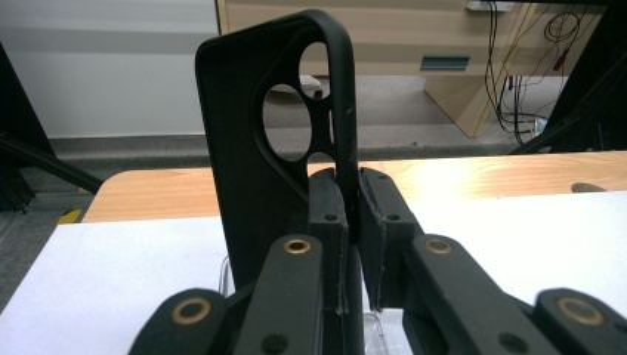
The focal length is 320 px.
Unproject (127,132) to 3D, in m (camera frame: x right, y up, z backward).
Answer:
(-0.769, 0.184, -1.313)

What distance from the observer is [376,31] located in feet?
4.067

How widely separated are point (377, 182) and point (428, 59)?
142.0 cm

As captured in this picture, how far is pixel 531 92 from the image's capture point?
5.146ft

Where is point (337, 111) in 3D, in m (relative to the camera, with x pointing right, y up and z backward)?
(0.007, 0.018, -0.091)

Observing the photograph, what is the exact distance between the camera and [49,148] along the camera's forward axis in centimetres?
101.7

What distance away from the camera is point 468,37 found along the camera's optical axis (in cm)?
130.1

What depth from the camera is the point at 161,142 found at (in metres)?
1.360

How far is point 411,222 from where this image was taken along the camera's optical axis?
0.077 m

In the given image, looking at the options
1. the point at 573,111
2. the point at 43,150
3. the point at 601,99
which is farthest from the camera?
the point at 573,111

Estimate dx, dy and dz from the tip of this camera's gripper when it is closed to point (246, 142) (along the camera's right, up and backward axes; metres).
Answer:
(-0.037, 0.021, -0.013)

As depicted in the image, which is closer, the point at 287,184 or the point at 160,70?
the point at 287,184

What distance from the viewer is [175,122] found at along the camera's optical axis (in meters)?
1.312

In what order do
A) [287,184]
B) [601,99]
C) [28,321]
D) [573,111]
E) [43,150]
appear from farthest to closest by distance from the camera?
[573,111], [601,99], [43,150], [28,321], [287,184]

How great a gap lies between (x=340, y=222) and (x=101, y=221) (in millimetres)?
299

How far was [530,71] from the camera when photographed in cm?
144.9

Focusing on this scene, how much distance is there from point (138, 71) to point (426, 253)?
1341 mm

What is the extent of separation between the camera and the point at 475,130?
5.302 feet

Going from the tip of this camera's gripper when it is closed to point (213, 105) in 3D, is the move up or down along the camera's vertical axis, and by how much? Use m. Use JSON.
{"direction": "up", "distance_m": 0.036}

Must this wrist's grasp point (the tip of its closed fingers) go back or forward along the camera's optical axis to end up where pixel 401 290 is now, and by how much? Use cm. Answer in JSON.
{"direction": "back", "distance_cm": 3.4}

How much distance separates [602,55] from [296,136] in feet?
3.868

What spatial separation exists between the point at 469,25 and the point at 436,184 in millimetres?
1185

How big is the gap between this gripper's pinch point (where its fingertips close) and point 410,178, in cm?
27.8

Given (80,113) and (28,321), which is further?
(80,113)

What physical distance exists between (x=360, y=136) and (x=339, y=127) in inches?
59.58

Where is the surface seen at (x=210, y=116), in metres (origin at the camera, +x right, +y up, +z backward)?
(-0.043, 0.025, -0.131)

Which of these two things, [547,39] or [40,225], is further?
[547,39]
